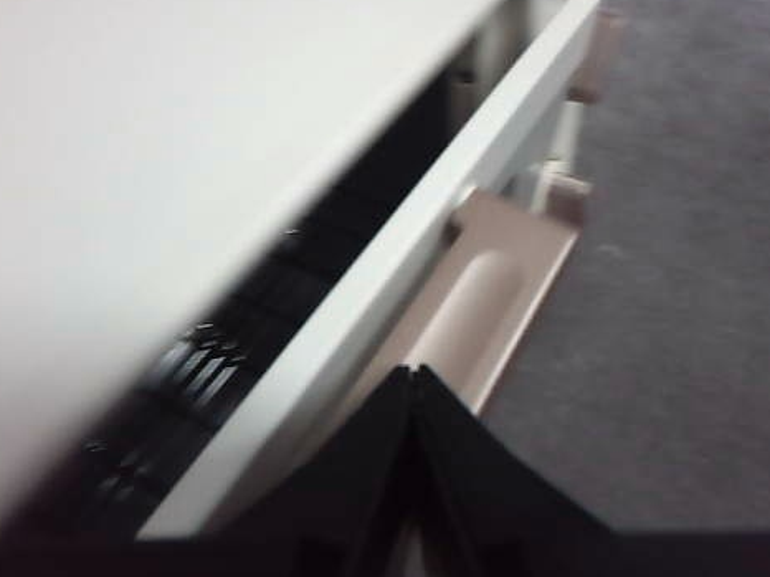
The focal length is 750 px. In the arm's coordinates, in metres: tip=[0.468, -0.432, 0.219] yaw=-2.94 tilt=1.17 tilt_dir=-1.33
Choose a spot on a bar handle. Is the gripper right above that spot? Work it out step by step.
Bar handle: pixel (506, 291)
Where the gripper would land: (417, 421)
Error right in the image: about 0.018 m
Error up in the image: about 0.033 m
Image right, in the arm's axes = (cos(yaw), sin(yaw)) = (cos(-2.94), sin(-2.94)) = (-0.980, -0.200)
Image up, in the arm's axes = (-sin(yaw), cos(yaw)) = (0.200, -0.980)
Move = error right * image right + error up * image up = 0.018 * (-0.980, -0.200) + 0.033 * (0.200, -0.980) = (-0.011, -0.036) m
Goal = tip + move = (0.468, -0.432) + (-0.011, -0.036) = (0.457, -0.468) m
Distance to move = sqrt((-0.011)^2 + (-0.036)^2) = 0.038 m
Lined up (within 0.02 m)? 0.038 >= 0.02, so no
